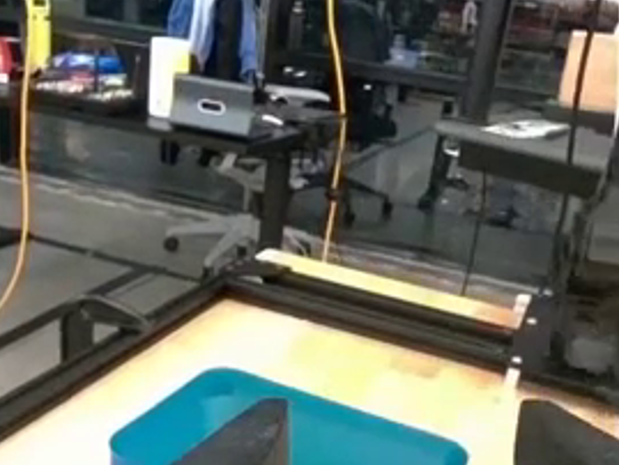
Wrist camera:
Operator: quick check: pixel (116, 93) or pixel (279, 268) closer to cam?
[A] pixel (116, 93) [B] pixel (279, 268)
Robot: B
Operator: Which one's further back, pixel (58, 272) or pixel (445, 429)?
[A] pixel (58, 272) [B] pixel (445, 429)
Robot: A
Operator: Between pixel (339, 242) and pixel (445, 429), how far is it?
[A] 300 centimetres [B] 208 centimetres
Robot: A
Operator: Please report the distance between the lens and pixel (8, 456).
[A] 50 centimetres [B] 88 centimetres
Robot: A
